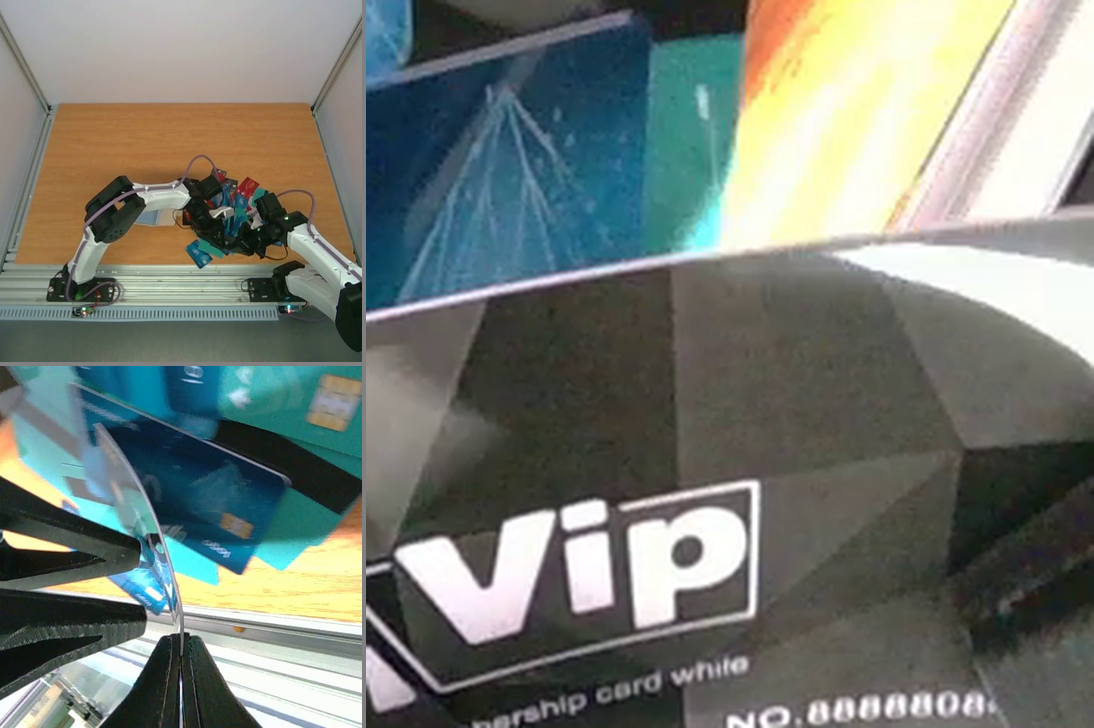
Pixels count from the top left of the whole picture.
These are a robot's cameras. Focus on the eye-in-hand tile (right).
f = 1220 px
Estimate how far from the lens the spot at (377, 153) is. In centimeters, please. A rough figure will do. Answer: Roughly 8 centimeters.
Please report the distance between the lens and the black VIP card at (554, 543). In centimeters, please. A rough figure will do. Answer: About 8 centimeters.
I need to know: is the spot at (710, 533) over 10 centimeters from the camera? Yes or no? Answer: no
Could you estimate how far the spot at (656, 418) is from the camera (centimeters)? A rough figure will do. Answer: Maybe 8 centimeters.
